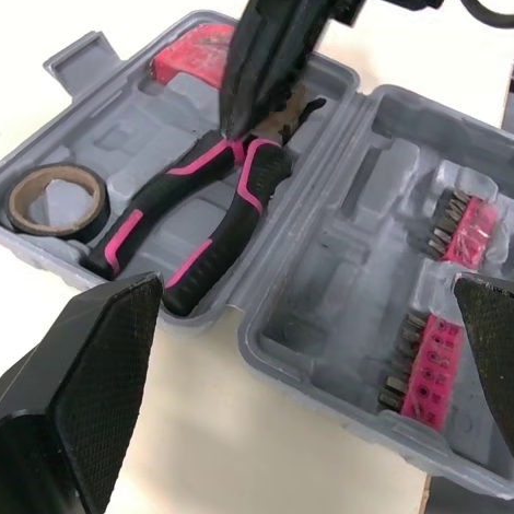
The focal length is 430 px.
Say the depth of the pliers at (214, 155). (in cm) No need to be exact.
21 cm

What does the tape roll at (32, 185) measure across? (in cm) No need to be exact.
4 cm

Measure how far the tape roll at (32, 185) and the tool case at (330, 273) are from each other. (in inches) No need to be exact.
6 in

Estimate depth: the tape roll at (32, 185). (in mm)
197 mm

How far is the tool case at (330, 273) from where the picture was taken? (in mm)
200 mm

